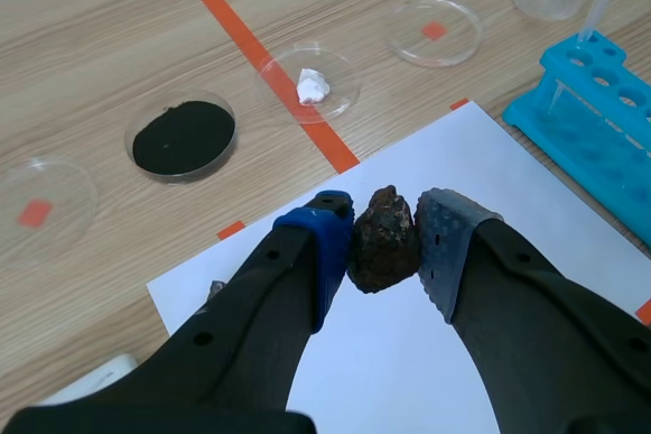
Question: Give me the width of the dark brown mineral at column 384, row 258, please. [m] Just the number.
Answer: 0.020

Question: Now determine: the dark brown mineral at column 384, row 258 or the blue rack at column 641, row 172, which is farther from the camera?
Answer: blue rack

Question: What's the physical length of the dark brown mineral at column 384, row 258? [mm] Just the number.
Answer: 30

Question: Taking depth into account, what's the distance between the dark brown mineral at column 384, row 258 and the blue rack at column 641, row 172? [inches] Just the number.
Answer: 11.1

